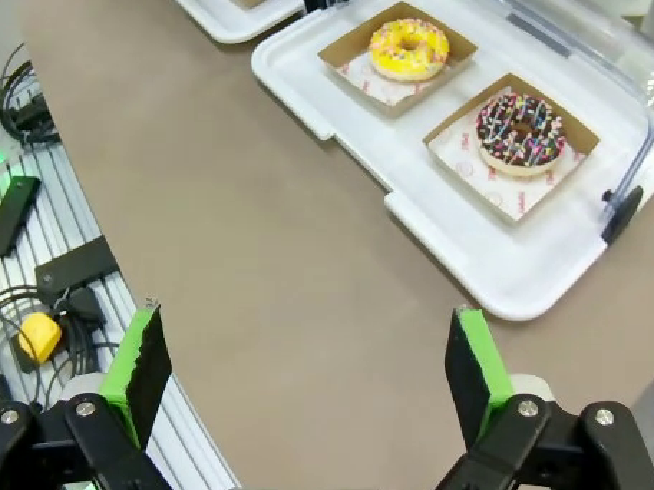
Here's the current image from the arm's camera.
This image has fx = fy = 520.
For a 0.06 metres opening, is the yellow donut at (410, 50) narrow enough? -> no
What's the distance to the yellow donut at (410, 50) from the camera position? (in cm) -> I'd say 58.0 centimetres.
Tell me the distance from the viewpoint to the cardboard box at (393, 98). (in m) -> Around 0.575 metres.
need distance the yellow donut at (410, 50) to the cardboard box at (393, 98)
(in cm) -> Looks like 6.2 centimetres.
